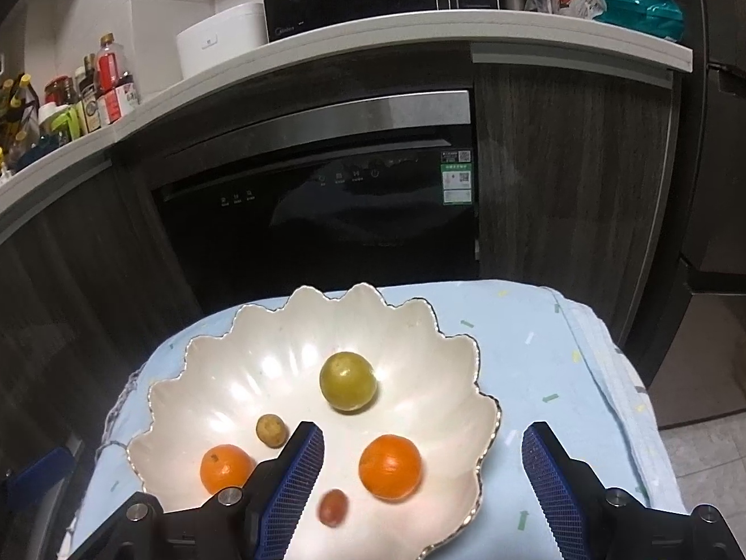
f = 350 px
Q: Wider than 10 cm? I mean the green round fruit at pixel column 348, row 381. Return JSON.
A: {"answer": false}
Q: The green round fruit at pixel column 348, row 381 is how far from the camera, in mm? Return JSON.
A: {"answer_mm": 265}
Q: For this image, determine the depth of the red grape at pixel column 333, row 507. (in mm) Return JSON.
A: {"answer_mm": 218}
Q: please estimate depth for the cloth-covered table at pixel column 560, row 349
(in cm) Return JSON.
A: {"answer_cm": 31.4}
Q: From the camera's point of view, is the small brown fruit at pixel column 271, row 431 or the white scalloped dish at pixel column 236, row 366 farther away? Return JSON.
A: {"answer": "white scalloped dish"}
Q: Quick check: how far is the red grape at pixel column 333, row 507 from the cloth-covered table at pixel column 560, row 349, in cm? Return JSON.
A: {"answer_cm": 24.1}
